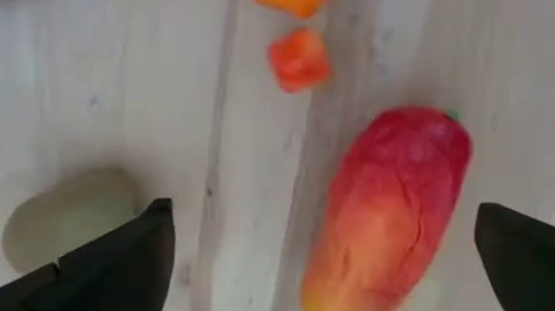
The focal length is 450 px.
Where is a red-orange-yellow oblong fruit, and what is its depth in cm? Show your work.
Position in the image: (394, 190)
Opposite edges: (328, 197), (439, 239)
Size in the image = sqrt((439 - 328)^2 + (239 - 197)^2) = 119 px
Actual size ≈ 5.1 cm
Distance from the camera = focal length * actual size / size in the image = 450 * 5.1 / 119 = 19.3 cm
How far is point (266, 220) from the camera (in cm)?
24.6
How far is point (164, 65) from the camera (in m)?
0.220
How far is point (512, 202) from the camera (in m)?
0.233
